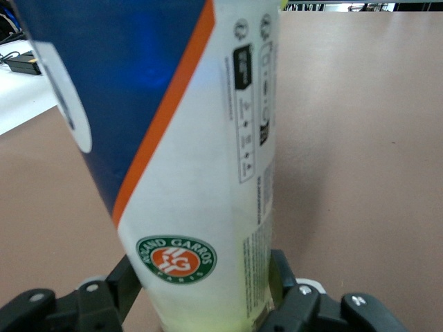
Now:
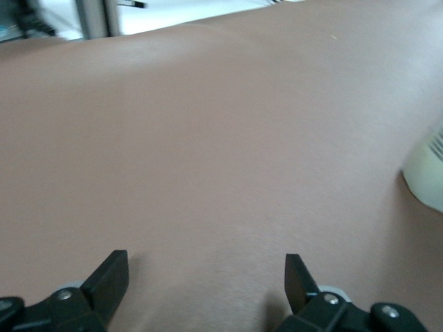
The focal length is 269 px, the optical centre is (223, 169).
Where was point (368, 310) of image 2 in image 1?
on the gripper
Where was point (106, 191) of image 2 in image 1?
out of view
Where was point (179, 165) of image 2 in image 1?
out of view
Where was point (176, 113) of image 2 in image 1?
out of view
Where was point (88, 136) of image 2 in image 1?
out of view
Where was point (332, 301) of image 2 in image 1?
on the gripper
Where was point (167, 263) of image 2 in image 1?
out of view
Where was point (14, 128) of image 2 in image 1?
out of view
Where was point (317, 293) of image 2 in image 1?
on the gripper
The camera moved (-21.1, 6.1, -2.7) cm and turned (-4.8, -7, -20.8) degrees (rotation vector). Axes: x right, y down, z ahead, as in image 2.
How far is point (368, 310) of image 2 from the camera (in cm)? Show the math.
In image 1: it moves with the camera, so can't triangulate
Estimated depth: about 15.1 cm
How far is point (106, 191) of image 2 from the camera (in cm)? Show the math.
In image 1: out of view, so can't triangulate
Estimated depth: about 18.4 cm
